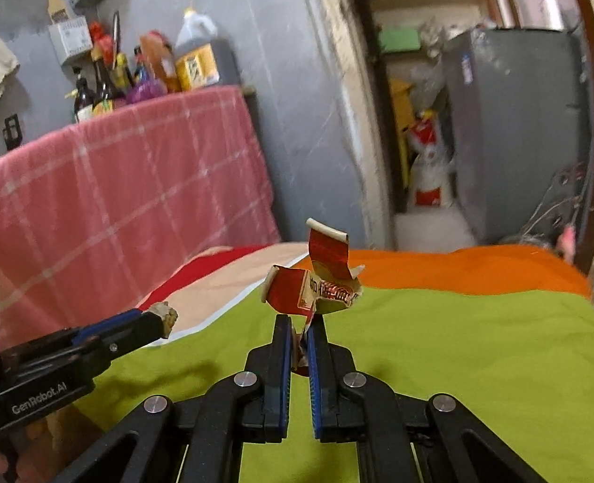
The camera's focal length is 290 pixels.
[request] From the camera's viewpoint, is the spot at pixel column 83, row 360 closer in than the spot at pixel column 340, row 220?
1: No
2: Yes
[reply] 2
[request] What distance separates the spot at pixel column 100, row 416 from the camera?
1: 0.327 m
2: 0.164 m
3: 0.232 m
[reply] 2
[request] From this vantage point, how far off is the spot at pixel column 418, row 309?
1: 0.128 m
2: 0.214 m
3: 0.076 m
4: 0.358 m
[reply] 2
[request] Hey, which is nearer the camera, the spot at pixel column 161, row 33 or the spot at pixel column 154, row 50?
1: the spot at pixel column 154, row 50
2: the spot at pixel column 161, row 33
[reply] 1
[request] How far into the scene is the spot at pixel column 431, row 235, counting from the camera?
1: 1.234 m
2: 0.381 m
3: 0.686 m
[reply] 1
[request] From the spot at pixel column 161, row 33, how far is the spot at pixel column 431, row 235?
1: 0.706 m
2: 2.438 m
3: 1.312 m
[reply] 3
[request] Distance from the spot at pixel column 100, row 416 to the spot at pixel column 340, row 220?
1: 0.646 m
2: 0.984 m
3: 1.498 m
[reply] 1
